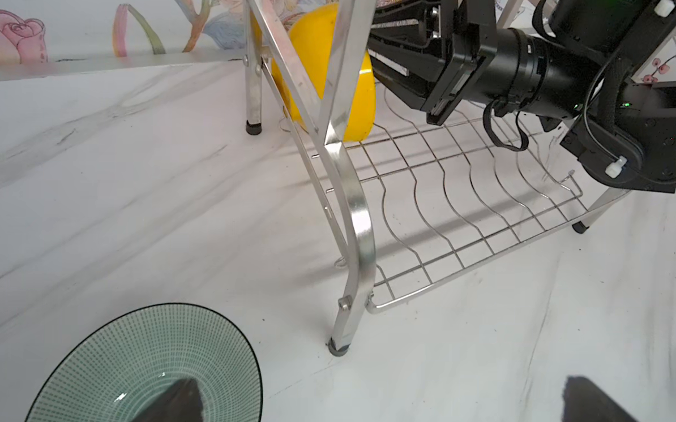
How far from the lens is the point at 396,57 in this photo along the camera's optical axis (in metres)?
0.269

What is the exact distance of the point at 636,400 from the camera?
1.059 ft

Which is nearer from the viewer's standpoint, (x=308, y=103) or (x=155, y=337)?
(x=308, y=103)

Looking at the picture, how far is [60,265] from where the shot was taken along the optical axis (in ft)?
1.045

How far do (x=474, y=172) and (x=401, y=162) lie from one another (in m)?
0.091

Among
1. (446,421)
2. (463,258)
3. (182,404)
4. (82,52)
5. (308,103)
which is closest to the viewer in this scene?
(182,404)

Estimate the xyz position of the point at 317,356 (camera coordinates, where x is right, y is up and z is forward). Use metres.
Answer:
(-0.014, -0.104, 0.308)

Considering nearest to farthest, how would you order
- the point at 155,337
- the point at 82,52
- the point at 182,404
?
1. the point at 182,404
2. the point at 155,337
3. the point at 82,52

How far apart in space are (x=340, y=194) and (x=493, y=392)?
0.219 m

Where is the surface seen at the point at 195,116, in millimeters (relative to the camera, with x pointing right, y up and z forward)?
(-146, 94, 415)

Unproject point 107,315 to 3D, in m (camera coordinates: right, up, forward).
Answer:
(-0.164, -0.069, 0.305)

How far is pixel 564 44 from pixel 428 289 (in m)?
0.218

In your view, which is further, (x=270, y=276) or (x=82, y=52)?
(x=82, y=52)

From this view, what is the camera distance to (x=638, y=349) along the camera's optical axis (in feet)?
1.143

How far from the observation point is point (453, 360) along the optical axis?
32.0cm

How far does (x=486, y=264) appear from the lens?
1.225 ft

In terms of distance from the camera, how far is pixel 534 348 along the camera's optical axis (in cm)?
33.5

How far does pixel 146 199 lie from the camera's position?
357 millimetres

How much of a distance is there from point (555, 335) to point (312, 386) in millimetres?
227

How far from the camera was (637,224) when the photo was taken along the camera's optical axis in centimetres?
43.4

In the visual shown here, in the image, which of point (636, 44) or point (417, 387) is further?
point (417, 387)

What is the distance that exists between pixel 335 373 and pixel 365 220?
14.8cm

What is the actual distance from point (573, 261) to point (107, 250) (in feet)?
1.449
